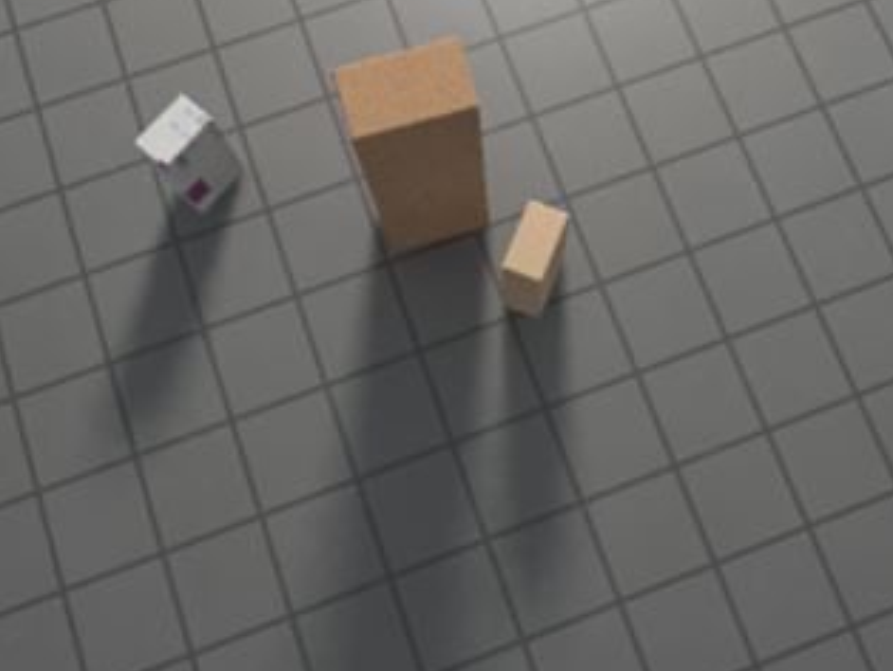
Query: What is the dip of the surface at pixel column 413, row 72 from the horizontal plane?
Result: Roughly 0 degrees
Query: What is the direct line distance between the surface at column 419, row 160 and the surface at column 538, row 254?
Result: Roughly 7.8 cm
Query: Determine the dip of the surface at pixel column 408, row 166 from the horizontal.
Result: Roughly 90 degrees
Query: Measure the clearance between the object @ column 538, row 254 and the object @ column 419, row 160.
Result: Roughly 2.4 cm
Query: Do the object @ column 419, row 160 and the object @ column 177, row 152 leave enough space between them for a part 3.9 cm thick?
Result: Yes
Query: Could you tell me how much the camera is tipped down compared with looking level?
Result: Roughly 78 degrees
